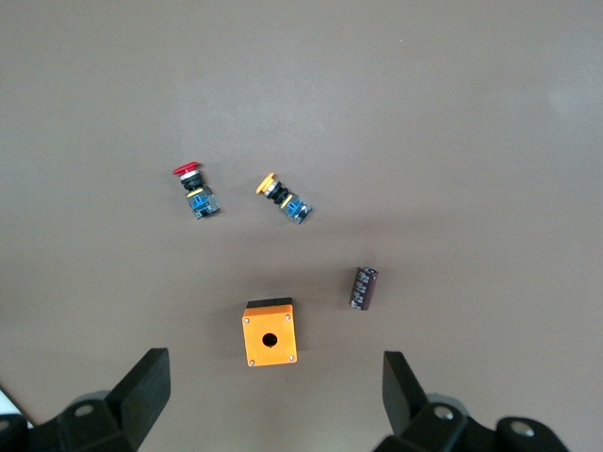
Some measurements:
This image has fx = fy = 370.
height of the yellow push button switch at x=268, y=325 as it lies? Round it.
Roughly 6 cm

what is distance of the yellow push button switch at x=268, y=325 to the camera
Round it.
Roughly 52 cm

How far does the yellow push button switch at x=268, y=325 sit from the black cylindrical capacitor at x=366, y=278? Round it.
Roughly 16 cm

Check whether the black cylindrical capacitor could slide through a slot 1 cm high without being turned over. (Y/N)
N

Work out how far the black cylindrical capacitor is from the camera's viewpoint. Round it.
Roughly 55 cm

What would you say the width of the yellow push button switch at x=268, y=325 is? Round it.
Roughly 7 cm

